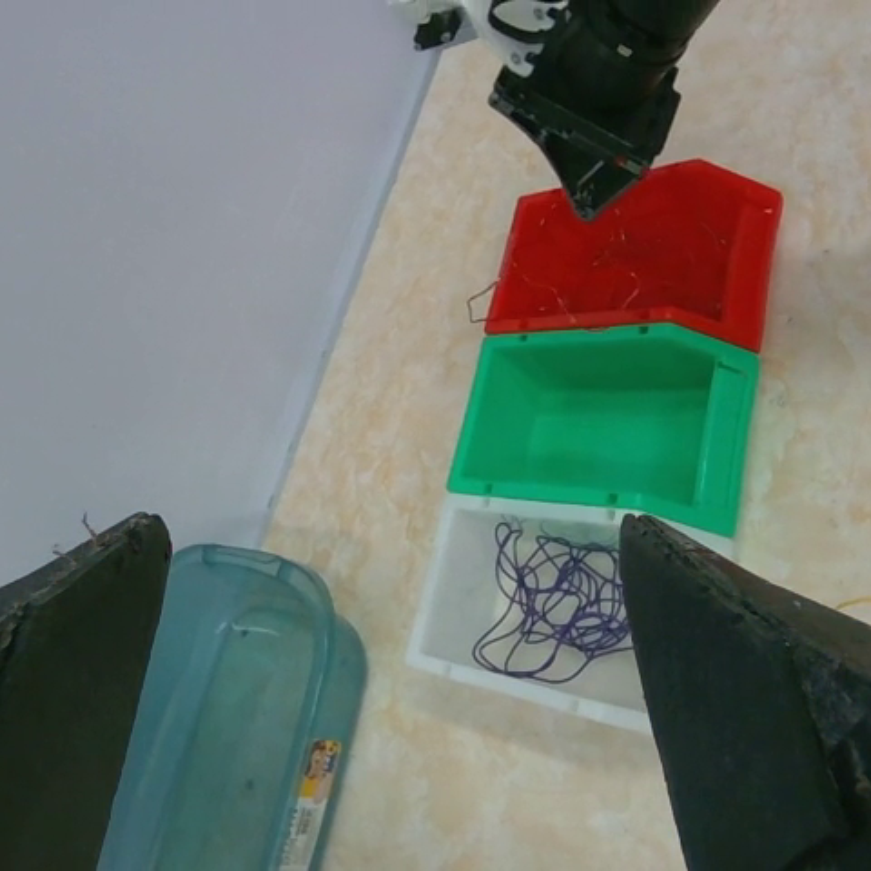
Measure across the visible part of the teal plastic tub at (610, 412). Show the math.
Physical size ≈ 18.2 cm
Edge pixels: (472, 393), (746, 437)
Size in the image = √((746 - 472)² + (437 - 393)²) = 278 px
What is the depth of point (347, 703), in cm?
60.4
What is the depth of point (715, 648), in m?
0.103
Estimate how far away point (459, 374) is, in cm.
68.6
